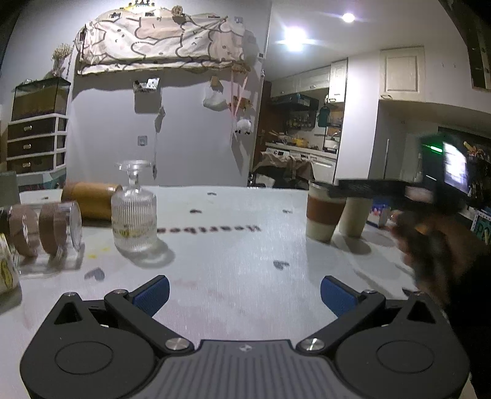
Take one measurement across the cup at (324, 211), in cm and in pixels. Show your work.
Physical span ≈ 6.8 cm
Edge pixels: (306, 210), (342, 213)
Span in the image = √((342 − 306)² + (213 − 210)²) = 36 px
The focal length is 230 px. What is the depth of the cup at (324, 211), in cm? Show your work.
Depth = focal length × physical span ÷ span in the image = 230 × 6.8 ÷ 36 = 43.4 cm
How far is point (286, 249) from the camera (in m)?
0.378
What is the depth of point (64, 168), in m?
0.940
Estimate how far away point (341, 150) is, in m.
1.973
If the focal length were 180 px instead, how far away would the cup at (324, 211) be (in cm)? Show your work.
Depth = focal length × physical span ÷ span in the image = 180 × 6.8 ÷ 36 = 34.0 cm
